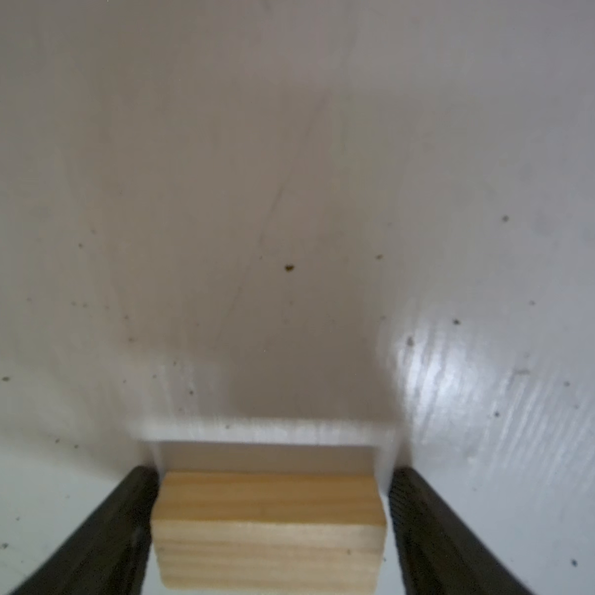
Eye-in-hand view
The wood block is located 1.7 centimeters from the end effector's fingertips.
